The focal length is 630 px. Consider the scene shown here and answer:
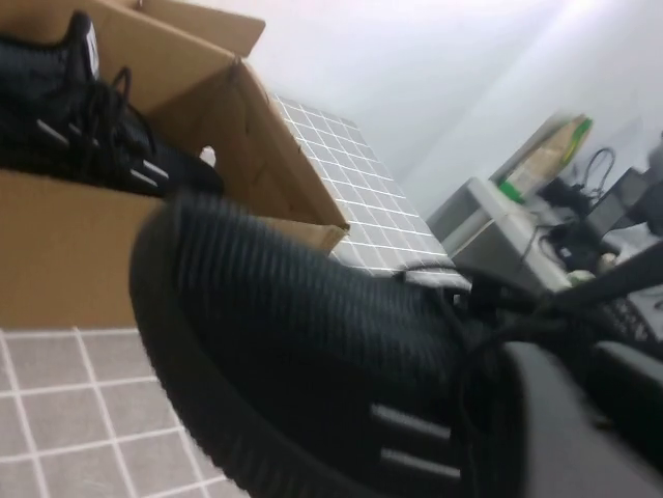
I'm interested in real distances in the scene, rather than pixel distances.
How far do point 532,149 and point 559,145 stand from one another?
6.1cm

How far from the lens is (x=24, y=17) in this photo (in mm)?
444

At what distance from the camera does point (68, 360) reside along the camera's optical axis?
0.400m

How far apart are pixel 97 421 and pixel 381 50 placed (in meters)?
0.760

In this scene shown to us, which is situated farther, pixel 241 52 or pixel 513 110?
pixel 513 110

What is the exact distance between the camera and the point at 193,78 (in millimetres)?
557

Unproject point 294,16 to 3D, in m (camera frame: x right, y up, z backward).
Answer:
(-0.045, 0.331, -0.847)

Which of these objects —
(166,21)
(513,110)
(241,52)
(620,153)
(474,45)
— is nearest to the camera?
(241,52)

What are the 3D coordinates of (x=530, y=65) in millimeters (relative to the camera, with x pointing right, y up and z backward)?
(377, 368, -1180)

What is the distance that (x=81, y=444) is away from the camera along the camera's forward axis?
1.205ft

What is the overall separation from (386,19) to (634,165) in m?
1.130

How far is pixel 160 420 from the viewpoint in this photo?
41.3 cm

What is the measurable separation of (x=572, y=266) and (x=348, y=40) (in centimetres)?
71.7

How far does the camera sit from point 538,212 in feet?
4.971

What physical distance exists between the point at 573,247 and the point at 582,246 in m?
0.018

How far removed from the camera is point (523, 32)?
43.05 inches

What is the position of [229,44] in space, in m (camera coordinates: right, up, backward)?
(-0.092, 0.205, -0.591)

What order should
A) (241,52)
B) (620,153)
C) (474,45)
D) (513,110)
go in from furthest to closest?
(620,153) → (513,110) → (474,45) → (241,52)

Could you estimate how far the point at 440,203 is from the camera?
4.727 feet

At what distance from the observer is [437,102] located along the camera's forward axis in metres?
1.139

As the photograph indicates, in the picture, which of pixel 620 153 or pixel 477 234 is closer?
pixel 477 234

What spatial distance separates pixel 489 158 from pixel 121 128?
3.473 feet

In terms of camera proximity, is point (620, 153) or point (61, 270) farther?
point (620, 153)
